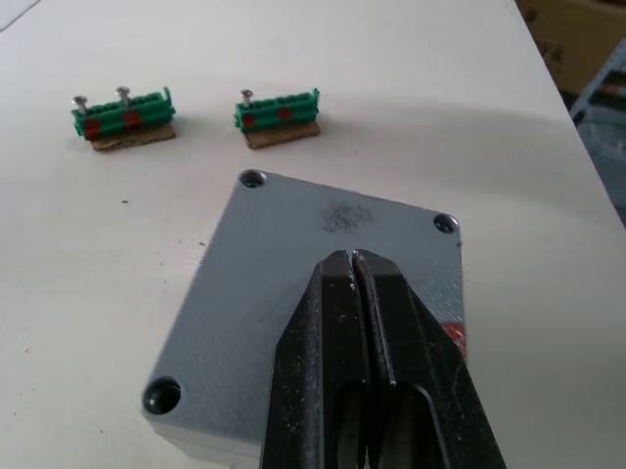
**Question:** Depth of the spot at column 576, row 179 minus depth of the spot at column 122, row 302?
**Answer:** around 0.083 m

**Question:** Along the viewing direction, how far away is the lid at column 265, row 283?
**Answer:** around 0.104 m

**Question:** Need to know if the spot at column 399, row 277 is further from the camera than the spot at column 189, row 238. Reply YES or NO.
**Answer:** NO

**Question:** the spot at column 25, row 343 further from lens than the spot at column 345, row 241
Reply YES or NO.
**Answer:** YES

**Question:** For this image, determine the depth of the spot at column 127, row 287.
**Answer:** around 0.156 m

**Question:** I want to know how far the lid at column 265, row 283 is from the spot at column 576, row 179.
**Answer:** around 0.224 m

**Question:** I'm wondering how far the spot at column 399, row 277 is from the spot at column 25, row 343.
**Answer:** around 0.138 m

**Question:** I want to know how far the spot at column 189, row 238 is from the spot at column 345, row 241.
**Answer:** around 0.091 m

